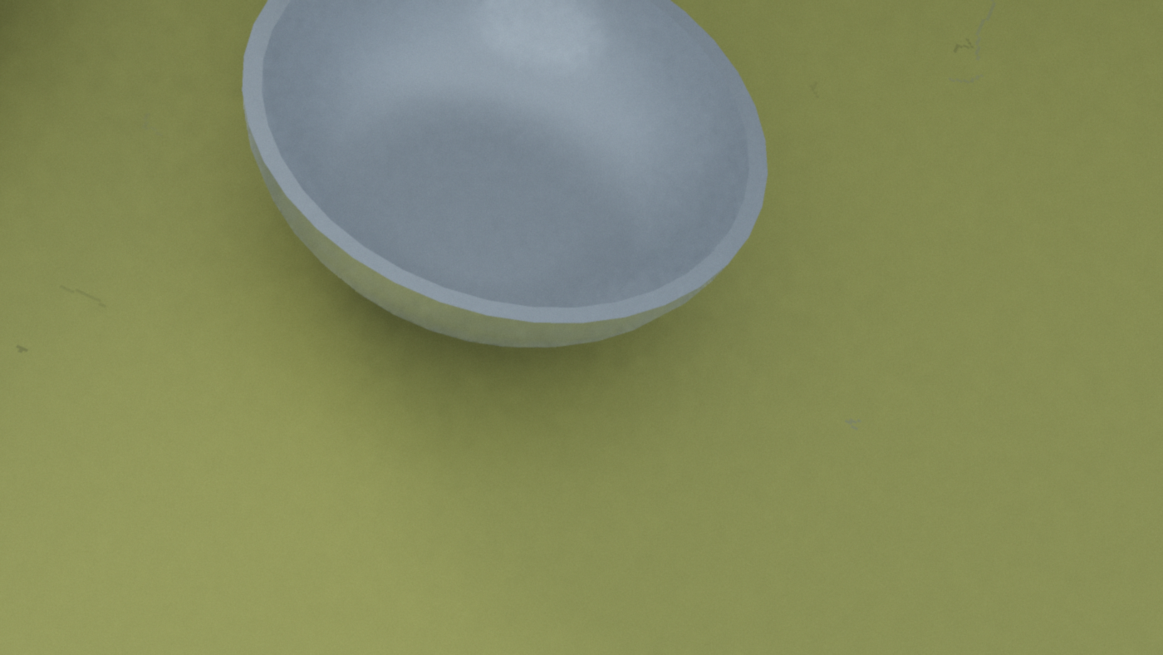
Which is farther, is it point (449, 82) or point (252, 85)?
point (449, 82)

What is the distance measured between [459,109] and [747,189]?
0.176ft

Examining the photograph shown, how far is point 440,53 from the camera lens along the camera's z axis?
0.634 meters

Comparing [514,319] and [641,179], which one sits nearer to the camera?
[514,319]

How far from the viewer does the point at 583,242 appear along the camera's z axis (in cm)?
62.0

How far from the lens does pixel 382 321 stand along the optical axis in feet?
1.984

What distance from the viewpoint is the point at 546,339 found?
1.919 feet

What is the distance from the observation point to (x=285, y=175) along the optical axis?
1.919 ft

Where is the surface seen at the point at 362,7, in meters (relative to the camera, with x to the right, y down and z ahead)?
(-0.035, -0.051, 0.626)

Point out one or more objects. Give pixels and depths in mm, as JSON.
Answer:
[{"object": "bowl", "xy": [507, 158], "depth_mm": 628}]

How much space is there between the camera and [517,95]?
2.087 feet

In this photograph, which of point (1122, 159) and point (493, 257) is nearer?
point (493, 257)

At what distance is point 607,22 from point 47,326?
0.355 feet

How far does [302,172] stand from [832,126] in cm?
9.9

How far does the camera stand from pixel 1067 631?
599 millimetres

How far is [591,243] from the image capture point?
621 millimetres

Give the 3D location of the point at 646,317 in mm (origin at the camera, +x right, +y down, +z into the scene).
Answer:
(10, -1, 589)

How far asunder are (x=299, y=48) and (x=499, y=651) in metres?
0.107
